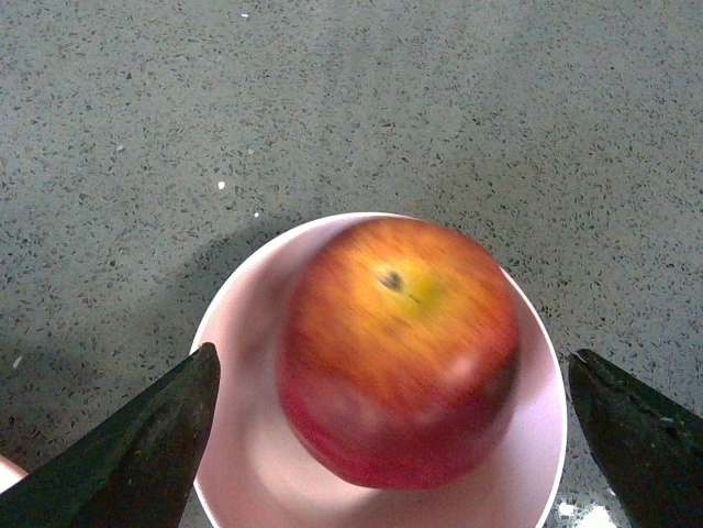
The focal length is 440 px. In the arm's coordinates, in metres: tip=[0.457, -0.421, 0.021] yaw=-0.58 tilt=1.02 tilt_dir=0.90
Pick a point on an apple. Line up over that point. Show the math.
Apple: pixel (399, 345)
Going straight down, the gripper lands at: (389, 362)
Gap right in the image ≈ 0.001 m
Gap up in the image ≈ 0.002 m
Image right, in the arm's axes = (cos(yaw), sin(yaw)) = (cos(-0.58), sin(-0.58)) = (0.836, -0.548)
Image up, in the arm's axes = (-sin(yaw), cos(yaw)) = (0.548, 0.836)
Move = gap right × image right + gap up × image up = 0.001 × (0.836, -0.548) + 0.002 × (0.548, 0.836) = (0.002, 0.001) m
Target = tip + move = (0.457, -0.421) + (0.002, 0.001) = (0.459, -0.420) m
Length of the move = √(0.002² + 0.001²) = 0.002 m
Lined up before moving (within 0.02 m)? 0.002 < 0.02, so yes
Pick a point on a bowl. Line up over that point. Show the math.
Bowl: pixel (257, 479)
Going straight down, the gripper lands at: (389, 362)
Gap right in the image ≈ -0.029 m
Gap up in the image ≈ -0.023 m
Image right, in the arm's axes = (cos(yaw), sin(yaw)) = (cos(-0.58), sin(-0.58)) = (0.836, -0.548)
Image up, in the arm's axes = (-sin(yaw), cos(yaw)) = (0.548, 0.836)
Move = gap right × image right + gap up × image up = -0.029 × (0.836, -0.548) + (-0.023) × (0.548, 0.836) = (-0.037, -0.003) m
Target = tip + move = (0.457, -0.421) + (-0.037, -0.003) = (0.420, -0.424) m
Length of the move = √((-0.037)² + (-0.003)²) = 0.037 m
Lined up before moving (within 0.02 m)? 0.037 ≥ 0.02, so no
